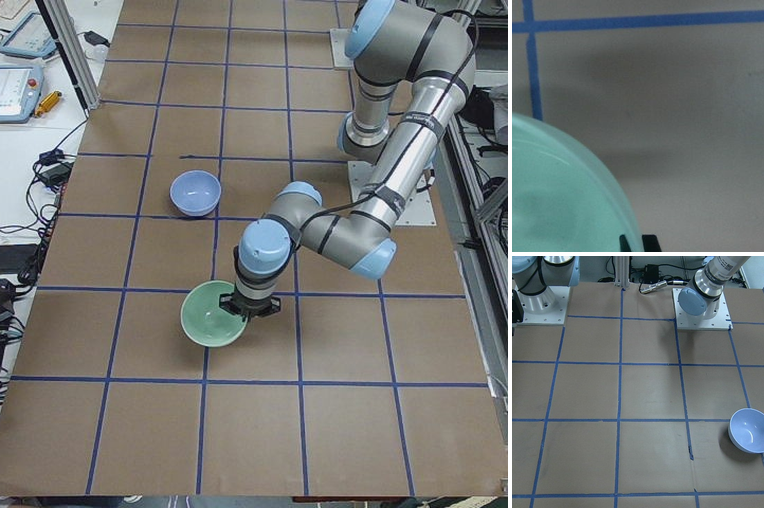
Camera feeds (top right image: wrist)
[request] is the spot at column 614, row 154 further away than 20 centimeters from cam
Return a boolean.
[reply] true
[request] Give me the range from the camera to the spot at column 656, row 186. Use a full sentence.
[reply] In camera coordinates, the spot at column 656, row 186 has a depth of 31.4 centimeters.
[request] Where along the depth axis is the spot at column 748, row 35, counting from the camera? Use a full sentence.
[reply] Looking through the camera, the spot at column 748, row 35 is about 29.6 centimeters away.
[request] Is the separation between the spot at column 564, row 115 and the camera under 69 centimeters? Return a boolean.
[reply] true
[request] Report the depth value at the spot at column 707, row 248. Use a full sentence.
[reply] The camera is separated from the spot at column 707, row 248 by 32.2 centimeters.
